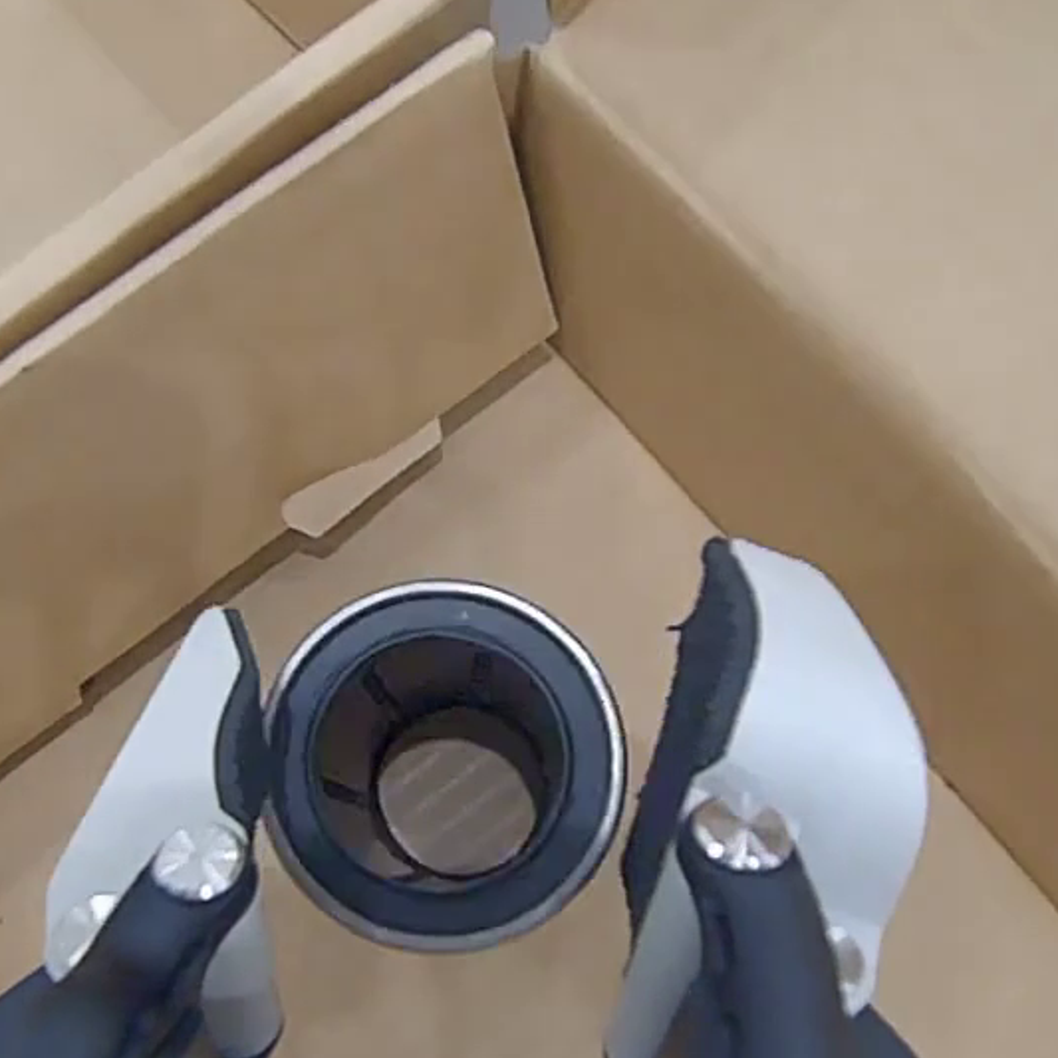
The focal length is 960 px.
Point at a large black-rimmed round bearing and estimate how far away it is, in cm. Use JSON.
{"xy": [507, 703], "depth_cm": 14.5}
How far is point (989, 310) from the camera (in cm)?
13.0
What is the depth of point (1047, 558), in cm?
13.0
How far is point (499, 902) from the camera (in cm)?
12.6
